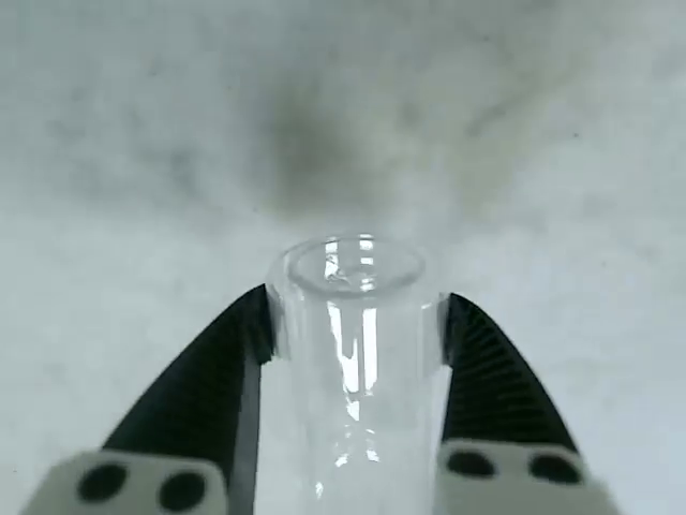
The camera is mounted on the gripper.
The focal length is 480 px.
what depth is the spot at (592, 35) at
1: 13.9 cm
2: 23.7 cm
3: 40.5 cm
4: 8.1 cm
1: 13.9 cm
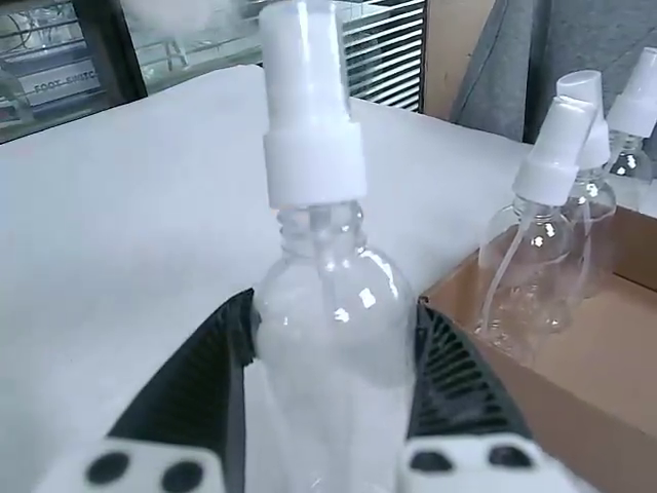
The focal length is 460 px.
what depth is the spot at (15, 90) at
1: 89.5 cm
2: 61.0 cm
2: 61.0 cm
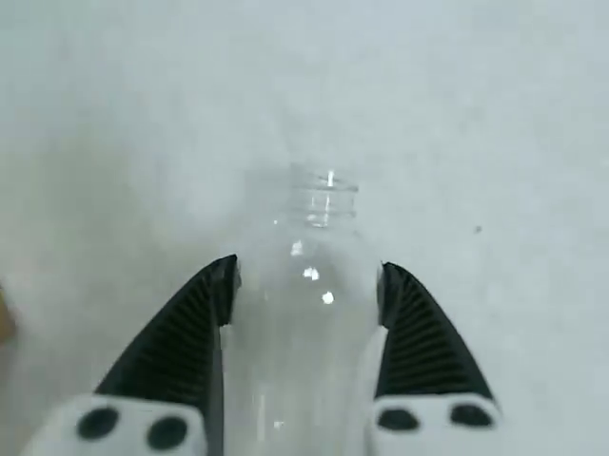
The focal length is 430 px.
what depth is the spot at (290, 207) at
1: 16.6 cm
2: 30.3 cm
1: 16.6 cm
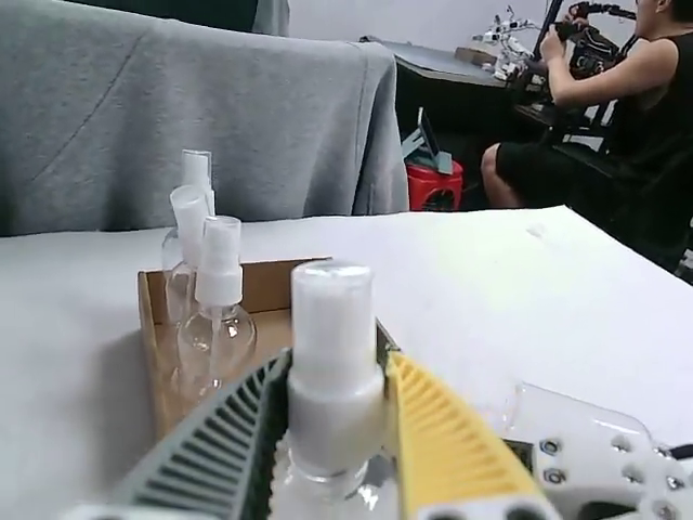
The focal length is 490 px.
what depth is the grey cloth near (194, 108) at
1: 17.4 cm
2: 28.4 cm
3: 46.4 cm
4: 75.7 cm
3: 46.4 cm
